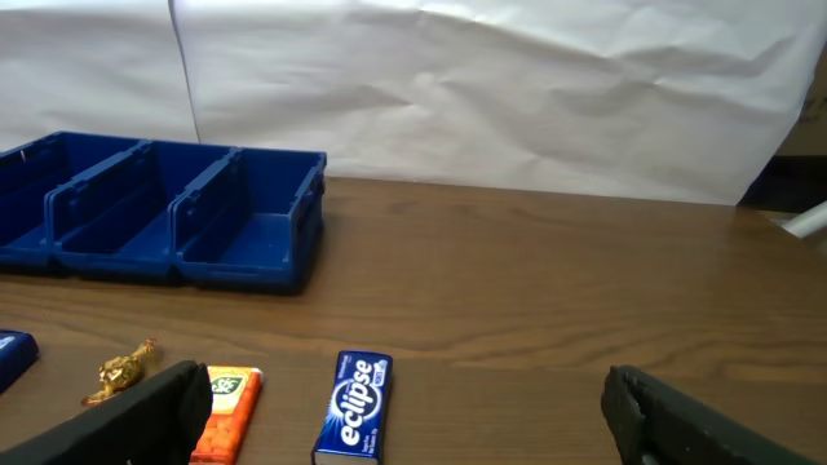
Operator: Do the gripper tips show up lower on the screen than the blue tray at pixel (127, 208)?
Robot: Yes.
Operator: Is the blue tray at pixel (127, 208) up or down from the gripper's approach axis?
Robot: Down.
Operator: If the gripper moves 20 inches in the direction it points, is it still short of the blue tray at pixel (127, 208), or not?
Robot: No.
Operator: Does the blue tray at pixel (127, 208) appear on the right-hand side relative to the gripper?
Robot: No.
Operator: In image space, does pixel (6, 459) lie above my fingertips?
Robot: No.
